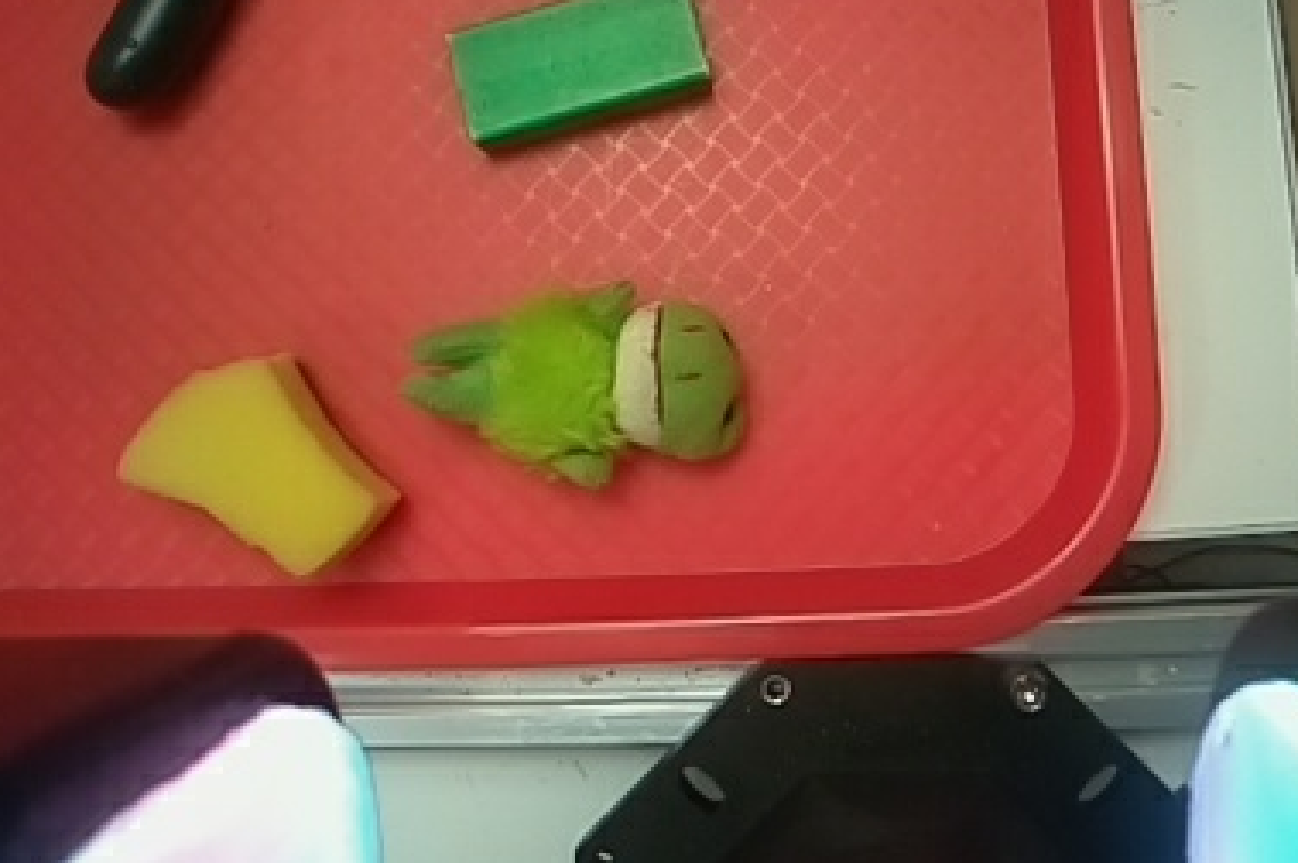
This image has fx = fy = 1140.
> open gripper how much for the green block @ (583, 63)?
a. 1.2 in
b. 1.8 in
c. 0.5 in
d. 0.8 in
a.
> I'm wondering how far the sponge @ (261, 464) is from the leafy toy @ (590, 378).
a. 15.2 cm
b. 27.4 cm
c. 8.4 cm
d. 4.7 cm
c.
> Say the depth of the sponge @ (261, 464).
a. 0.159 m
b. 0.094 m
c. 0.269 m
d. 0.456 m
c.
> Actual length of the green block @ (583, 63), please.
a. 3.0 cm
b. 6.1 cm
b.
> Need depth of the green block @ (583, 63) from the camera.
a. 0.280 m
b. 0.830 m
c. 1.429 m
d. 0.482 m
a.
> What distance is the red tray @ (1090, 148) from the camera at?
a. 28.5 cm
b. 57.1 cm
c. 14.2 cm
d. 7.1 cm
a.
